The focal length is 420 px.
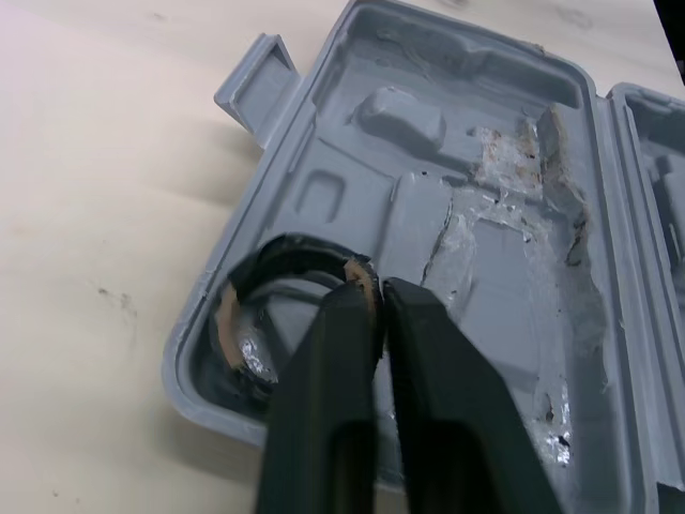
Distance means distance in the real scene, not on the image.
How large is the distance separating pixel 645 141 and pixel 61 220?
24.4cm

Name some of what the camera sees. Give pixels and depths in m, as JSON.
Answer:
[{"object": "tool case", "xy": [488, 160], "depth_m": 0.168}, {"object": "tape roll", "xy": [279, 252], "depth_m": 0.109}]

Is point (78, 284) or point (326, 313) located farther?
point (78, 284)

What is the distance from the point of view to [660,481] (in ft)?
0.35

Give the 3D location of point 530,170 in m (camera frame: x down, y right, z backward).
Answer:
(-0.036, 0.079, -0.170)

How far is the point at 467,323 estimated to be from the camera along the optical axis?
0.406ft

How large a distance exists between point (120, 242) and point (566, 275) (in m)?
0.15

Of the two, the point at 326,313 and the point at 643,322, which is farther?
the point at 643,322

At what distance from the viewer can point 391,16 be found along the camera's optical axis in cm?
18.7

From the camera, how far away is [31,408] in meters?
0.10

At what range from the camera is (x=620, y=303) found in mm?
128

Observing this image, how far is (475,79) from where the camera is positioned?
200 mm

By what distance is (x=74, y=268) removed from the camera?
12.6 cm

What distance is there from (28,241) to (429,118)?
0.470ft

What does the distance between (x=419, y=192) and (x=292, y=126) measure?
49mm

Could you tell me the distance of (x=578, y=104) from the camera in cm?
18.5

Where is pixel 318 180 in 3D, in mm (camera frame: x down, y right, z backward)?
(-27, -7, -143)

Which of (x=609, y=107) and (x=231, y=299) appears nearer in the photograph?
(x=231, y=299)
